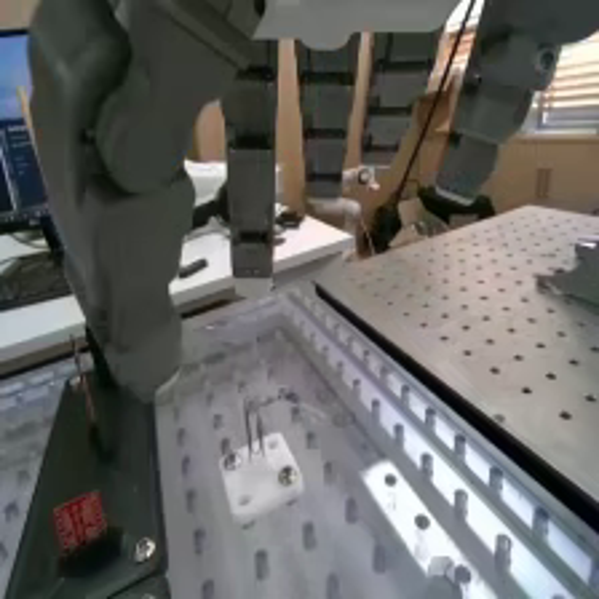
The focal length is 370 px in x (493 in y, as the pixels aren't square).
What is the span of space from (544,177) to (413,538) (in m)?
2.660

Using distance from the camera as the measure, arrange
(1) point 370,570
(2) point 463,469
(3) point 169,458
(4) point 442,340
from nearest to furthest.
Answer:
1. (1) point 370,570
2. (2) point 463,469
3. (3) point 169,458
4. (4) point 442,340

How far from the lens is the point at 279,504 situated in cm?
19.5

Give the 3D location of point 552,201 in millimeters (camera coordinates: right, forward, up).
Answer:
(1550, 2264, 453)

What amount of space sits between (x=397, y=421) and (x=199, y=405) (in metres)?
0.144

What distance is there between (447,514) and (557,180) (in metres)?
2.592

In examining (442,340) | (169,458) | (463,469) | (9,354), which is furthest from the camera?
(9,354)

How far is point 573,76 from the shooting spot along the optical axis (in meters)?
2.197

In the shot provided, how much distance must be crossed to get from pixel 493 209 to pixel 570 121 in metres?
0.621

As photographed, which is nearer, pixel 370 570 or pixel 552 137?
pixel 370 570

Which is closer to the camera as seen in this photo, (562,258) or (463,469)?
(463,469)

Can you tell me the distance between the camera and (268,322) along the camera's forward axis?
37.4cm

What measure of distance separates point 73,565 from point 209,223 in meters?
0.915

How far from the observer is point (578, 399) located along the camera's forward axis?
23.3 centimetres

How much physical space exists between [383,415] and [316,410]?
46 millimetres

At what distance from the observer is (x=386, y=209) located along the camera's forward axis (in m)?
3.119

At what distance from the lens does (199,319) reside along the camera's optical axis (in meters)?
0.400

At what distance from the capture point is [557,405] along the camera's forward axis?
23.3 cm

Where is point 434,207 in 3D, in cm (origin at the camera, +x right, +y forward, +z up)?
(88.8, 247.7, 46.5)

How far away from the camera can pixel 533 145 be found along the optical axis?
7.684 feet

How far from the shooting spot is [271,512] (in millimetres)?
195

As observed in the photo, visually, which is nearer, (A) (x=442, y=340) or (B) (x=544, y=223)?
(A) (x=442, y=340)

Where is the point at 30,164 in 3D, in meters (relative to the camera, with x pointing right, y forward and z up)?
(-0.638, 0.850, 0.236)
